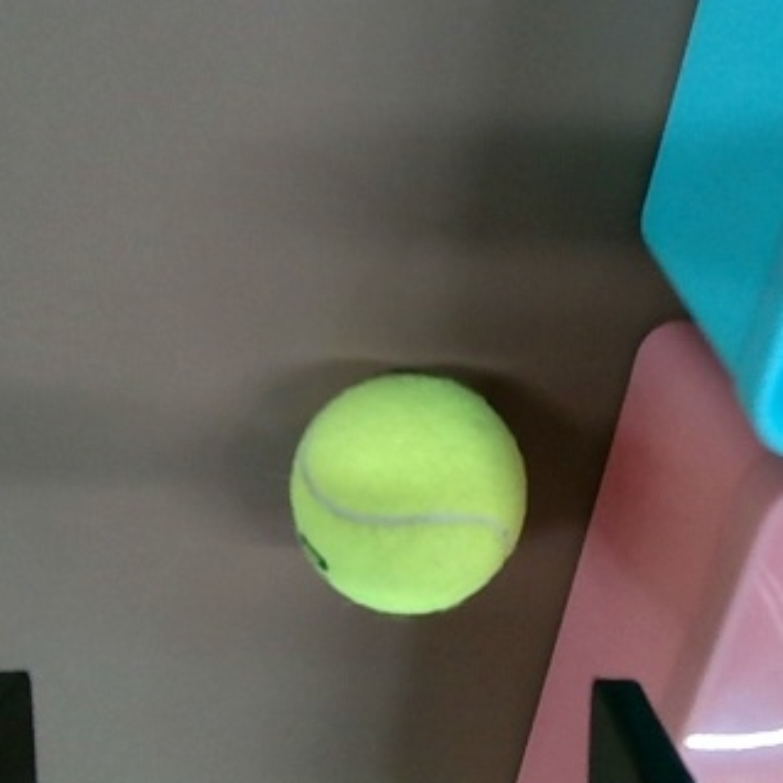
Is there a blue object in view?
Yes, there is a bright blue object at the right edge.
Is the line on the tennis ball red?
No, the line on the tennis ball is a pale whitish grey.
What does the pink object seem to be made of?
The pink object seems to be made of smooth, shiny plastic.
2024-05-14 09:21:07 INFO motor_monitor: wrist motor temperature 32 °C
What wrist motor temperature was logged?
The logged wrist motor temperature was 32 °C.
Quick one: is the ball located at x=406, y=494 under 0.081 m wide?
Yes
